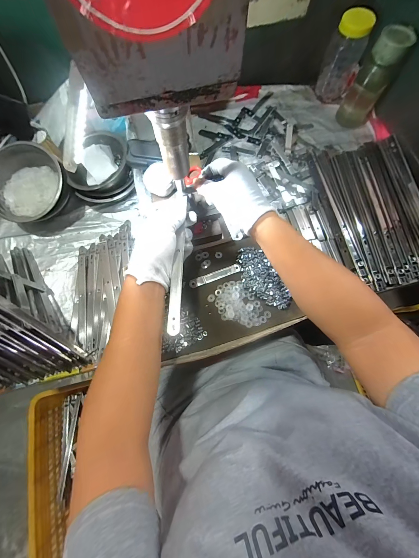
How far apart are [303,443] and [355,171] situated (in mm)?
587

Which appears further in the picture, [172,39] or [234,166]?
[234,166]

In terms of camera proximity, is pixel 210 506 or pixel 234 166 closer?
pixel 210 506

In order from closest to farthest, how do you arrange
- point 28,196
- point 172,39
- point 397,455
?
point 172,39 < point 397,455 < point 28,196

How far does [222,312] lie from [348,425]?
0.756ft

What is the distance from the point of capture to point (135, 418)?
26.7cm

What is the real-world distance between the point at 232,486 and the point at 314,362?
42.0cm

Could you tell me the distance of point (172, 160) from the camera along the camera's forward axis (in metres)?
0.282

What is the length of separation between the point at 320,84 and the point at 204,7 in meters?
0.679

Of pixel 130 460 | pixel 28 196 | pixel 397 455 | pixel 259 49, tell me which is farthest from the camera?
pixel 259 49

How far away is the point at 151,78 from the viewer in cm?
16.0

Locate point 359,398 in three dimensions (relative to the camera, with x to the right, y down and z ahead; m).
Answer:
(0.180, 0.143, 0.273)

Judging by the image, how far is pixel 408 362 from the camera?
0.246 m

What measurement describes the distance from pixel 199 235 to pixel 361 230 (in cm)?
36.6

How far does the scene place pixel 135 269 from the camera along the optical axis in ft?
0.963

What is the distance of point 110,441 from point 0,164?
0.569 m

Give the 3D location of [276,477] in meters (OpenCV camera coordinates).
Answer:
(0.061, 0.180, 0.206)

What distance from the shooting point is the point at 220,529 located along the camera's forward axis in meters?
0.181

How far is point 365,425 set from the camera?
0.221 metres

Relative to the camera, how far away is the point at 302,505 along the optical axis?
0.605 ft

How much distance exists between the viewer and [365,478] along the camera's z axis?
0.609 feet

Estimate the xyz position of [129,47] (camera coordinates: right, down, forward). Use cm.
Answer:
(-4.9, -14.4, 14.1)

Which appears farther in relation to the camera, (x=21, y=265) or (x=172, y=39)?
(x=21, y=265)
